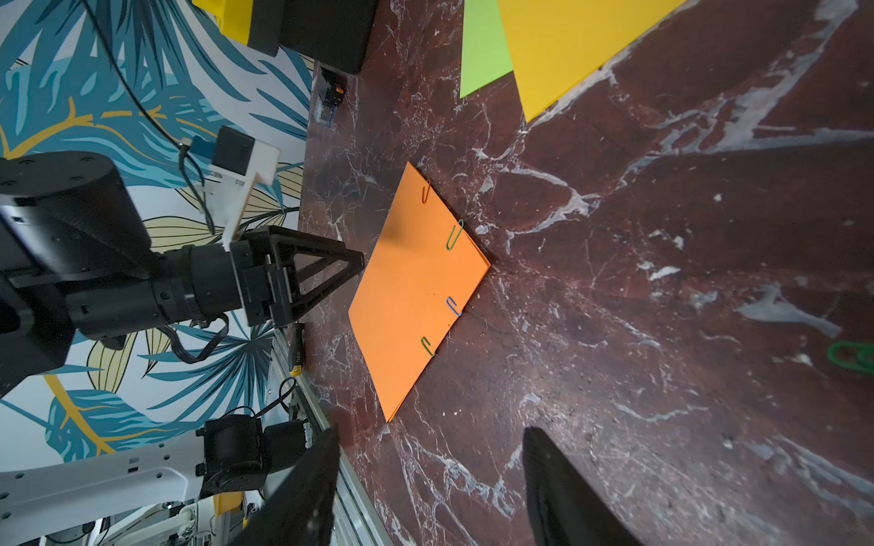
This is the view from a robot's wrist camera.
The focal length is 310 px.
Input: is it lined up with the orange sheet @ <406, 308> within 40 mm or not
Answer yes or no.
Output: No
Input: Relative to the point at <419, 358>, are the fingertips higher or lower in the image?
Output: Lower
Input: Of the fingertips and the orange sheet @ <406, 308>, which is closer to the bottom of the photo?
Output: The fingertips
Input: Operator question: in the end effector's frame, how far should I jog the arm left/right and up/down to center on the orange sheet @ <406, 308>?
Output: Left: 1.0 in, down: 3.3 in
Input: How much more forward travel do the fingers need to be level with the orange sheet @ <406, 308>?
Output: 7.9 in
